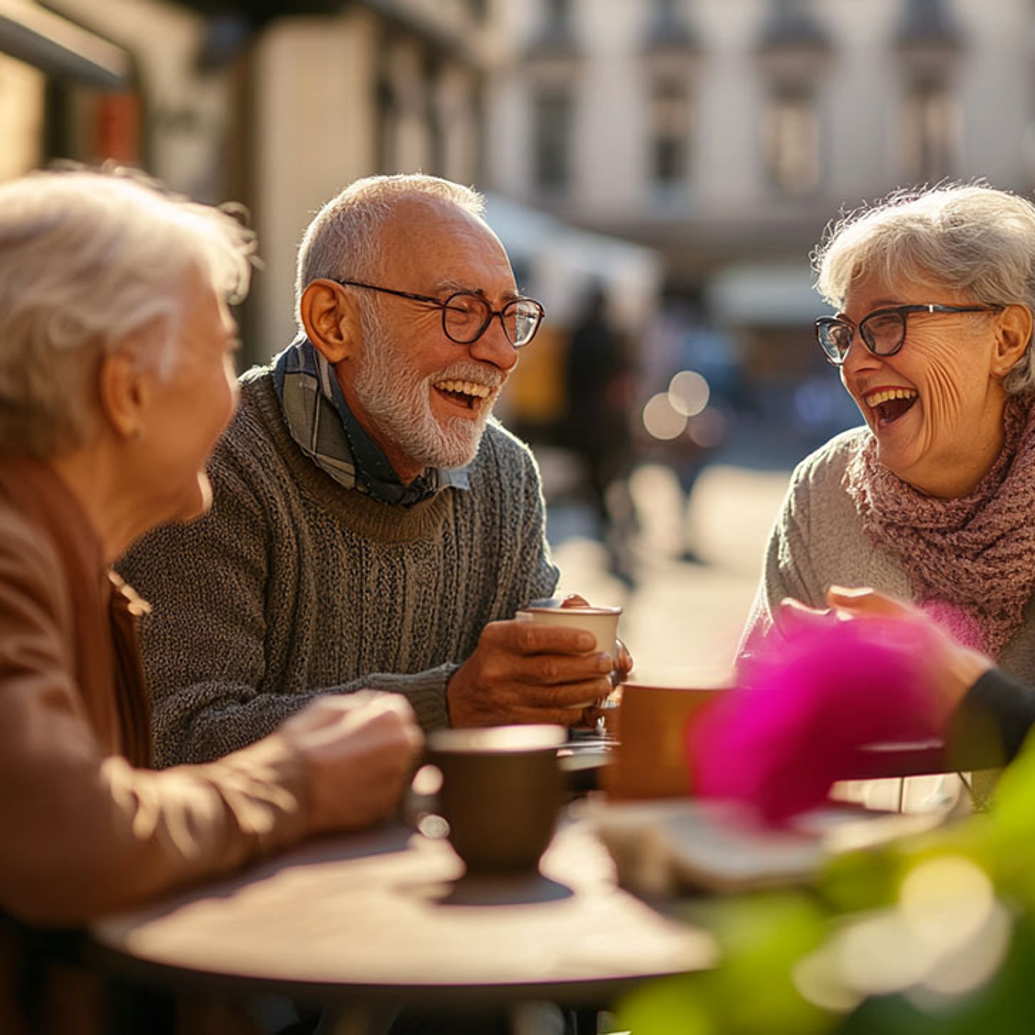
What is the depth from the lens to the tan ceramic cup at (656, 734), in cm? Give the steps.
Edge pixels: (608, 797), (726, 688)
Actual span across the view: about 17.4 cm
Span in pixels = sqrt((726 - 608)^2 + (797 - 688)^2) = 161 px
Focal length: about 2050 px
Depth = focal length * actual span / span in pixels = 2050 * 17.4 / 161 = 221.6 cm
